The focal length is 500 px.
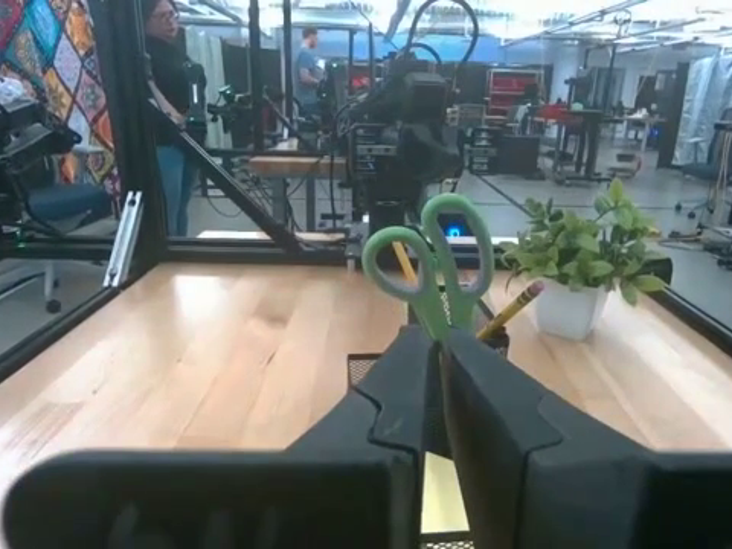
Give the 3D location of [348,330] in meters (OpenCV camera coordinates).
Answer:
(-0.019, 0.062, 0.553)

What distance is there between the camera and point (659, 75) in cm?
420.3

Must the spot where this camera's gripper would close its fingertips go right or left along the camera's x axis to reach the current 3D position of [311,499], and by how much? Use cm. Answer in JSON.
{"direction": "left", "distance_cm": 2.0}

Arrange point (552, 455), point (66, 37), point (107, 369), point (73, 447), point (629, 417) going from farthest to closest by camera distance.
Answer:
point (66, 37)
point (107, 369)
point (629, 417)
point (73, 447)
point (552, 455)

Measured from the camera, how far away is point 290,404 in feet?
1.374

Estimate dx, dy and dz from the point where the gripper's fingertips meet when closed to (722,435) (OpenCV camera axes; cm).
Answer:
(26.7, 11.0, 26.8)

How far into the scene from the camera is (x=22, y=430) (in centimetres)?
38.4

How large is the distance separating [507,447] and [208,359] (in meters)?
0.464

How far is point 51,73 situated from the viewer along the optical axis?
2.915 meters

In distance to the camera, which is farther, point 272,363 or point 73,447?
point 272,363

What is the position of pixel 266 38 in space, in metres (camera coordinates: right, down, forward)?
(-0.616, -1.462, 3.088)

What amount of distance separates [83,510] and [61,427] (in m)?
0.423

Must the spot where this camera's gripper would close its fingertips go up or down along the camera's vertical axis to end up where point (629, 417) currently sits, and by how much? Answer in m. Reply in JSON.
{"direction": "down", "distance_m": 0.101}

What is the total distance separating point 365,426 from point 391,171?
0.512 meters

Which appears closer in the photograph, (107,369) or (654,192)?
(107,369)

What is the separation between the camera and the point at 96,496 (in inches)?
1.39

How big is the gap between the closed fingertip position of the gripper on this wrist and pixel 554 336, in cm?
48.0

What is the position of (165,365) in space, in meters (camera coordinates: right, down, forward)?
(-0.190, 0.086, 0.479)

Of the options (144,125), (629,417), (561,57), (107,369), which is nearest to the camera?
(629,417)

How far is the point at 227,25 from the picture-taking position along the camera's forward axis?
344.7 cm

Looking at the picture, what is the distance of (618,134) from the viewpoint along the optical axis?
442.3 cm

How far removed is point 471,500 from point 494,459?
0.017 meters

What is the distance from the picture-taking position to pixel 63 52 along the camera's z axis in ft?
9.802

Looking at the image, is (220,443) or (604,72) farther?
(604,72)

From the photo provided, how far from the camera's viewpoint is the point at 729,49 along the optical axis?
3899 millimetres

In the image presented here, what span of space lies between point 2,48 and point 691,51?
4958 mm

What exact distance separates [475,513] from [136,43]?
2.510 ft
